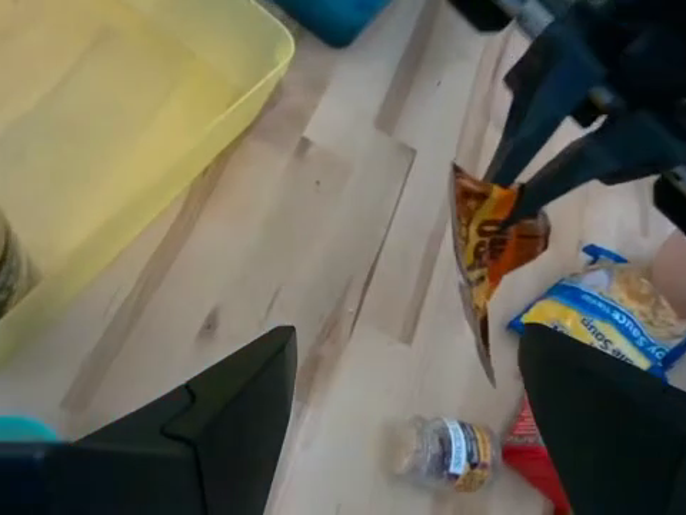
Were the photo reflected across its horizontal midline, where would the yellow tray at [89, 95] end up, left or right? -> left
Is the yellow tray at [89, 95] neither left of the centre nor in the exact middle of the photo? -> no
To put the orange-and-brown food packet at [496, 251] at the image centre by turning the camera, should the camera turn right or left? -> right
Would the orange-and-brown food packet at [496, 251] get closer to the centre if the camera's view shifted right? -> yes
